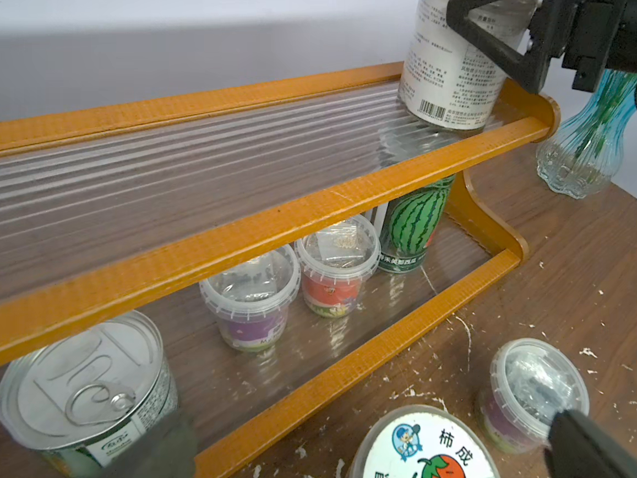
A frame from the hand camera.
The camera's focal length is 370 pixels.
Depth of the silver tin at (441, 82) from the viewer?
26.5 cm.
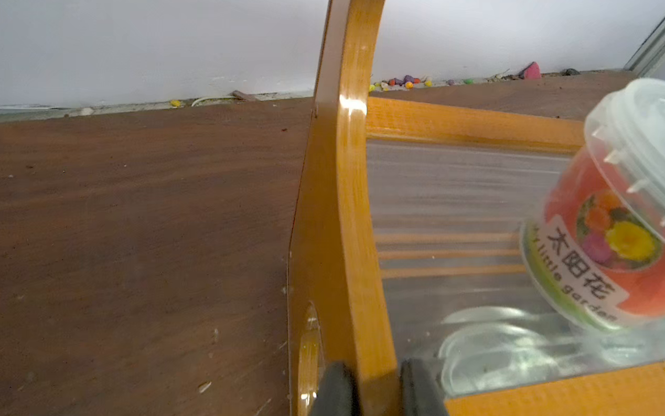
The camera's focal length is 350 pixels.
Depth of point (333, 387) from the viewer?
8.7 cm.
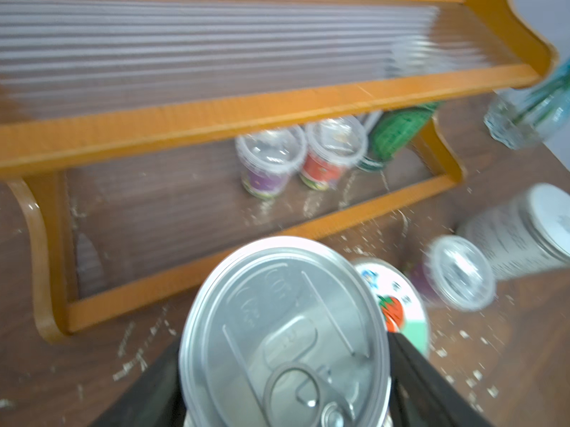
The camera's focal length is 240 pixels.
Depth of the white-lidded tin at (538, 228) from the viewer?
24.6 cm.
